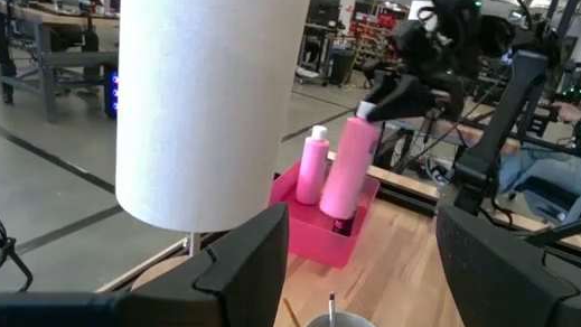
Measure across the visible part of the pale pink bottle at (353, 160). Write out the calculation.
Real size ≈ 5.0 cm
Endpoints: (335, 155), (368, 165)
Apparent size = √((368 − 335)² + (165 − 155)²) = 34 px
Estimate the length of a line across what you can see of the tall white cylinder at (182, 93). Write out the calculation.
Real size ≈ 14.5 cm
Endpoints: (119, 92), (289, 97)
Apparent size = √((289 − 119)² + (97 − 92)²) = 170 px
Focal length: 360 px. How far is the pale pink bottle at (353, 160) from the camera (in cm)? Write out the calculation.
Distance from the camera = focal length × real size ÷ apparent size = 360 × 5.0 ÷ 34 = 52.9 cm
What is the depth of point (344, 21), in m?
5.30
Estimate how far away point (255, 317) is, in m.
0.08
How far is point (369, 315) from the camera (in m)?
0.51
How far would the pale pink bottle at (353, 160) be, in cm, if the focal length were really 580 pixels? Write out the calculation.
Distance from the camera = focal length × real size ÷ apparent size = 580 × 5.0 ÷ 34 = 85.3 cm
